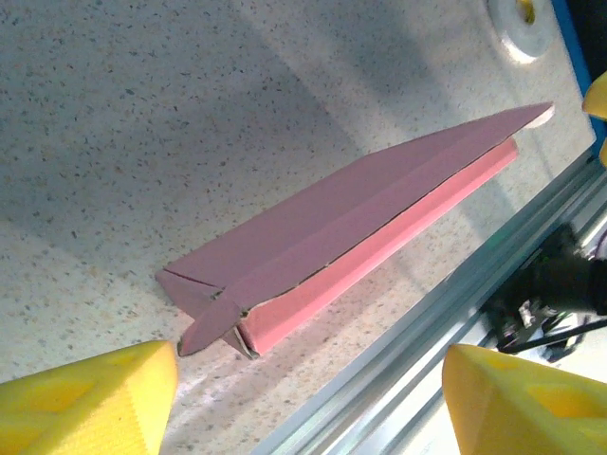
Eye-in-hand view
Please identify which of the white tape roll located at (522, 28) and the box located at (351, 228) is nearest the camera. Use a full sentence. Answer: Of the white tape roll located at (522, 28) and the box located at (351, 228), the shallower in depth is the box.
Please identify which of the spot at pixel (442, 143) and the spot at pixel (519, 161) is nearest the camera. Use a full sentence. Answer: Of the spot at pixel (442, 143) and the spot at pixel (519, 161), the shallower in depth is the spot at pixel (442, 143).
Please identify which of the spot at pixel (599, 308) and the spot at pixel (271, 435) is nearest the camera. Use a full sentence. Answer: Of the spot at pixel (599, 308) and the spot at pixel (271, 435), the shallower in depth is the spot at pixel (271, 435).
Please identify which of the spot at pixel (85, 238) and the spot at pixel (373, 285) is nearest the camera. Use a full sentence. Answer: Of the spot at pixel (85, 238) and the spot at pixel (373, 285), the shallower in depth is the spot at pixel (85, 238).
the depth at the spot at pixel (93, 128)? Roughly is fine. Use a full sentence. Answer: The distance from the camera to the spot at pixel (93, 128) is 226mm.
Find the distance between the box located at (351, 228) and the white tape roll located at (522, 28). Roughly is fine. Use a full sentence. Answer: The Euclidean distance from the box located at (351, 228) to the white tape roll located at (522, 28) measures 467mm.
